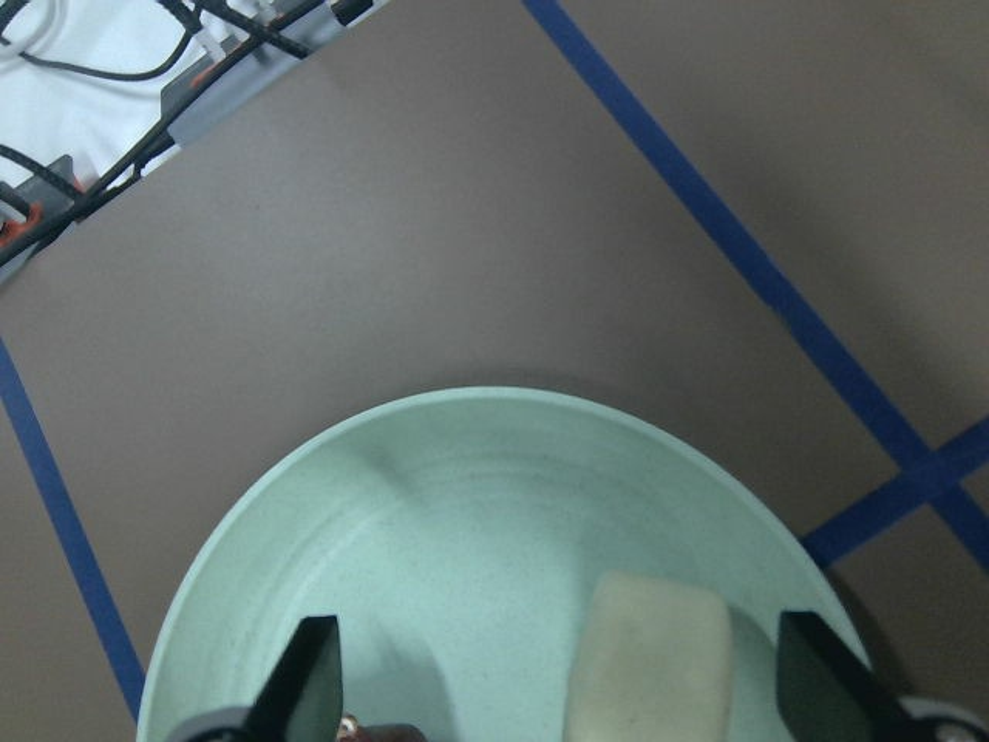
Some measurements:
fingertip centering move for the pale green plate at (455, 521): Left: 26 mm, then up: 6 mm.
